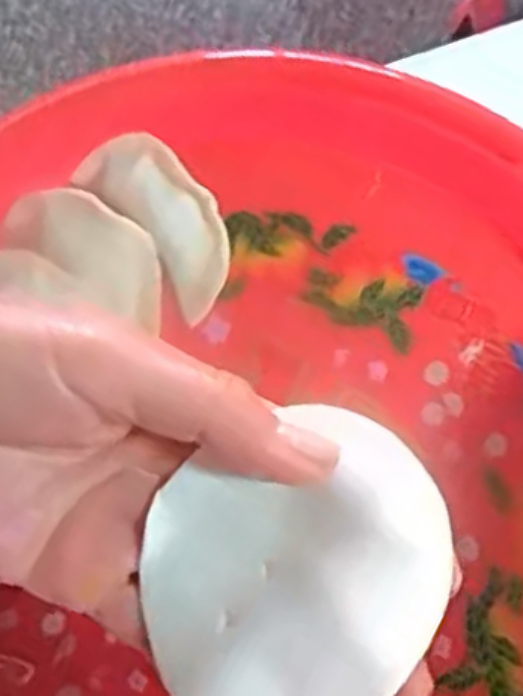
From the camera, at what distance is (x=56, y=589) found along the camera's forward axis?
9.58 inches

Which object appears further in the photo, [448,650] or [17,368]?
[448,650]

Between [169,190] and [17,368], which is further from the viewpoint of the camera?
[169,190]

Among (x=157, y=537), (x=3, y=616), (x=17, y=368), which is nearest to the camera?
(x=17, y=368)

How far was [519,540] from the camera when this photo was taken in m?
0.343

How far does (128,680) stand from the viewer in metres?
0.330

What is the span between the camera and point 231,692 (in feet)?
0.728

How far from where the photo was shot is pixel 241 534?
0.778 ft

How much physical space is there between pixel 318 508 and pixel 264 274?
14.7 centimetres

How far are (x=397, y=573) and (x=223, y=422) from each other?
52 mm

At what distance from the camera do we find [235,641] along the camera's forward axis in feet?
0.747

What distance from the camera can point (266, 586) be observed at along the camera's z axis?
23.1cm

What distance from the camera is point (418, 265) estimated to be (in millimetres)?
365

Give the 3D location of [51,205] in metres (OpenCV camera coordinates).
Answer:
(-0.076, -0.051, 0.340)

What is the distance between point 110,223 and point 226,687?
173 millimetres

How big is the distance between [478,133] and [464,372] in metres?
0.088

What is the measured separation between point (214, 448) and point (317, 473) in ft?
0.081

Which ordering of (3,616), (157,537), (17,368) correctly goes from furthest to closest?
1. (3,616)
2. (157,537)
3. (17,368)

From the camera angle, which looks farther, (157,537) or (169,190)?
(169,190)

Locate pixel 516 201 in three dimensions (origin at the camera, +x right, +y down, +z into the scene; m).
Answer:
(0.094, -0.055, 0.355)

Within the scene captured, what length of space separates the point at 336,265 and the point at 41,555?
16.8 centimetres

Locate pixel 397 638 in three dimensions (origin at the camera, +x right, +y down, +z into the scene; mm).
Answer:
(30, 64, 216)

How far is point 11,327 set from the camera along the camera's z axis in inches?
8.66
